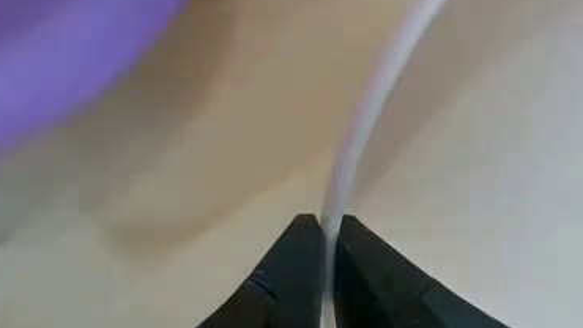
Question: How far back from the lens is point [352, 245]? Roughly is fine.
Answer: 9 cm or so.

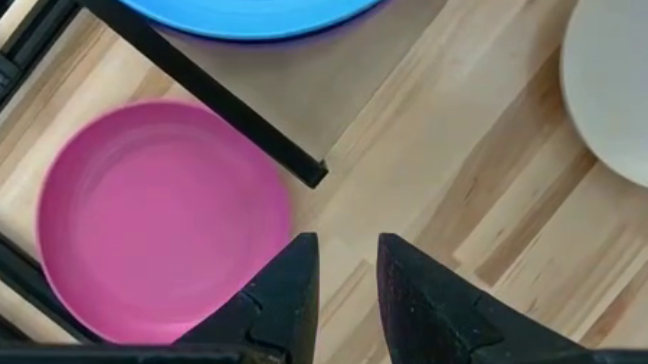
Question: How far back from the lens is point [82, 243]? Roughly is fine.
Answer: 37 cm or so.

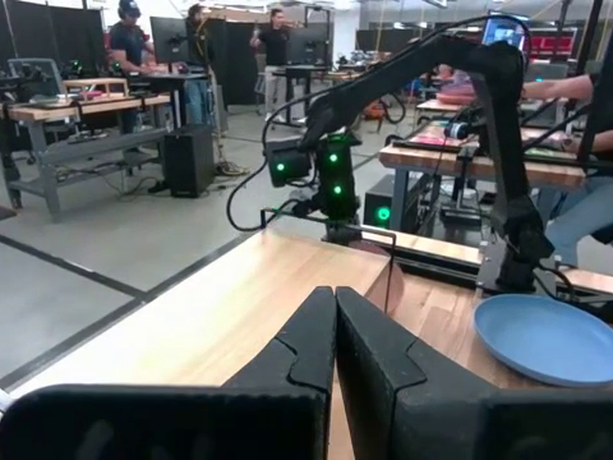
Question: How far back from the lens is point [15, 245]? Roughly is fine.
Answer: 272 cm or so.

